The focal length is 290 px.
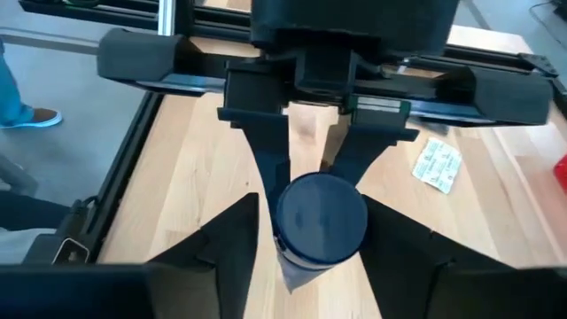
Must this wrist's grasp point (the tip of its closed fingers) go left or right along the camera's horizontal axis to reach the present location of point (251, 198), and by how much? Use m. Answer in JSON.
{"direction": "left", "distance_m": 0.021}

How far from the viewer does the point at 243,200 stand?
0.097m

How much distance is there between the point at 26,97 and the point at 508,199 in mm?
1934

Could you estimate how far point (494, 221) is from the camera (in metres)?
0.388

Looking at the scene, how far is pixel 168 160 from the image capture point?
380 mm

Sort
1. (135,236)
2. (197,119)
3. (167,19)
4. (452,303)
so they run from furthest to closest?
(167,19), (197,119), (135,236), (452,303)

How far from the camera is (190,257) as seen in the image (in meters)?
0.061

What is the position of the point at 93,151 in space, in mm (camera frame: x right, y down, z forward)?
(-858, -26, 1303)

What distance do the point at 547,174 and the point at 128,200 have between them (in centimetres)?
61.0

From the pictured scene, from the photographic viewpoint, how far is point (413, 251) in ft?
0.221

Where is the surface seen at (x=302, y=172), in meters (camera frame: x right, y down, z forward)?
(0.028, 0.020, 0.394)

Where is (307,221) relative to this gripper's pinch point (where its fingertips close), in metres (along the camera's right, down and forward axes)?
(-0.003, 0.000, -0.023)

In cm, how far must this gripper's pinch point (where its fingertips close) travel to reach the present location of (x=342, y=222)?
2.4

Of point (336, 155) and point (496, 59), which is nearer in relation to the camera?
point (336, 155)

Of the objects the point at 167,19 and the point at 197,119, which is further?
the point at 167,19

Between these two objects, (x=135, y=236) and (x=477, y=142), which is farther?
(x=477, y=142)

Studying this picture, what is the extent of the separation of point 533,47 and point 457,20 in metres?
0.632

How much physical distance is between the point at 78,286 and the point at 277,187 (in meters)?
0.100

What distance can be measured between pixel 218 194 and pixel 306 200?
11.34 inches

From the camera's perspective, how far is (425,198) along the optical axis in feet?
1.298

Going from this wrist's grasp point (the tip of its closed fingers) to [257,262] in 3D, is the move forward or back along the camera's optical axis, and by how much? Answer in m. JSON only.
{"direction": "forward", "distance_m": 0.210}

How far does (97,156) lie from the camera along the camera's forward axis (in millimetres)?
1294

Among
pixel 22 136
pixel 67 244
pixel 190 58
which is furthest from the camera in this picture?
pixel 22 136

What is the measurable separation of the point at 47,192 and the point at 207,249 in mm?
1468

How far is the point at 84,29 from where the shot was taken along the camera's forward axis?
1772 mm

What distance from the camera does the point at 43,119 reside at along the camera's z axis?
134.3 centimetres

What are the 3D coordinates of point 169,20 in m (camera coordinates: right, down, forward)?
(-0.180, -0.220, 0.459)
